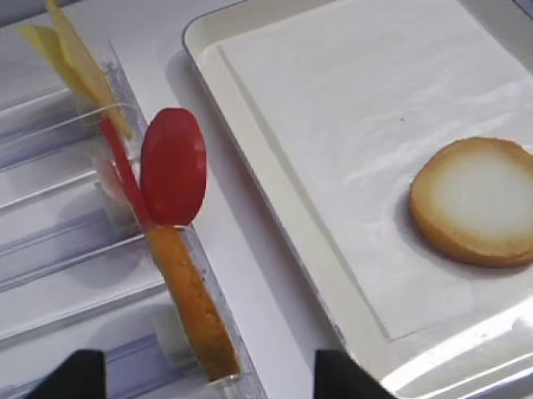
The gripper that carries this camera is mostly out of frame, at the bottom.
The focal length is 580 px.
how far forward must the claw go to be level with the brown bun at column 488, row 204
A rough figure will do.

26 cm

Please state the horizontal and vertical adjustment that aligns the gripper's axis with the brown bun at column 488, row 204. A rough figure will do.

right by 18 cm, down by 4 cm

